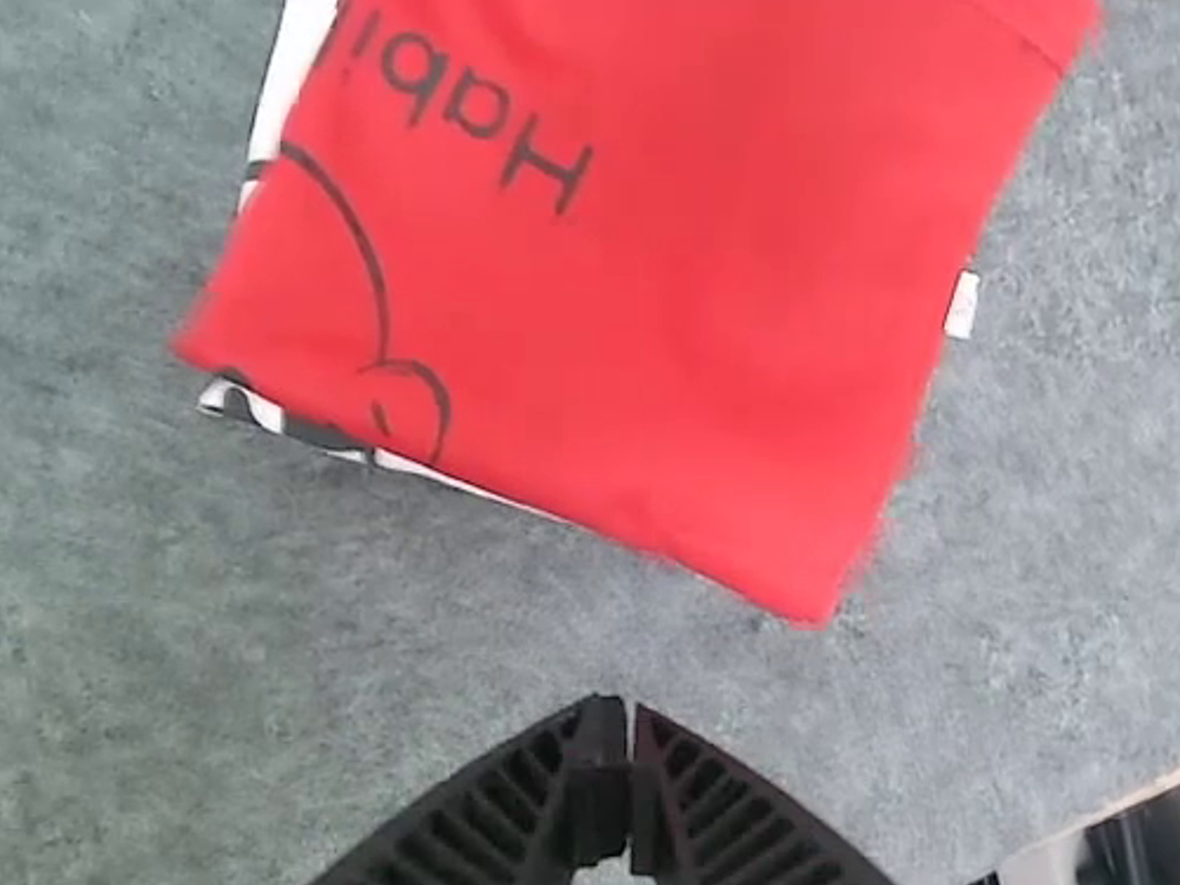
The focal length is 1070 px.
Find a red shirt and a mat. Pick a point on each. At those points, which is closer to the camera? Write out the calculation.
Red shirt: pixel (655, 253), depth ≈ 23.3 cm
Mat: pixel (206, 650), depth ≈ 26.3 cm
Compare the depths: 23.3 < 26.3
Closer: red shirt
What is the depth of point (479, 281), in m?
0.229
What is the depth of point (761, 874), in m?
0.100
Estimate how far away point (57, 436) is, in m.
0.249
